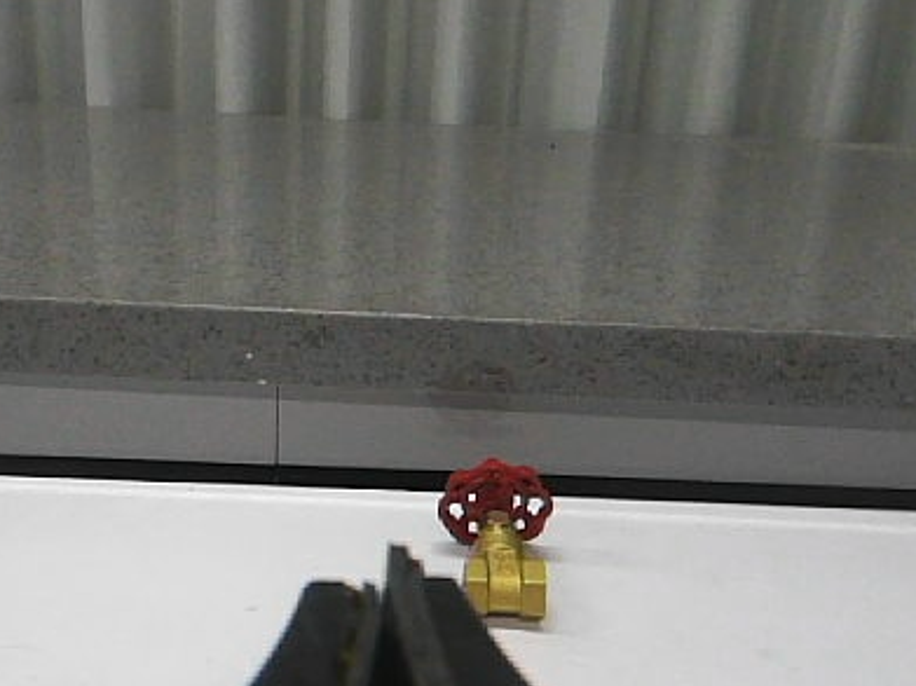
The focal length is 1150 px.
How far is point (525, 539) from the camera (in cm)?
53.9
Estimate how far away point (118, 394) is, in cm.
58.7
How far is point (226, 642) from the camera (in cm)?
47.0
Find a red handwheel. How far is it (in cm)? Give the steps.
Position in the image: (497, 495)
Opposite edges: (438, 504), (550, 495)
Size in the image = √((550 − 438)² + (504 − 495)²) = 112 px
True size ≈ 5.2 cm
Depth = focal length × true size ÷ size in the image = 1150 × 5.2 ÷ 112 = 53.4 cm
